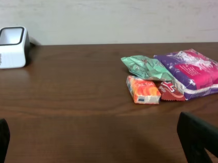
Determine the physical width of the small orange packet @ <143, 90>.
66 mm

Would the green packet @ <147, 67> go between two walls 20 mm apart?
No

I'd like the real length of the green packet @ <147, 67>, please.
112 mm

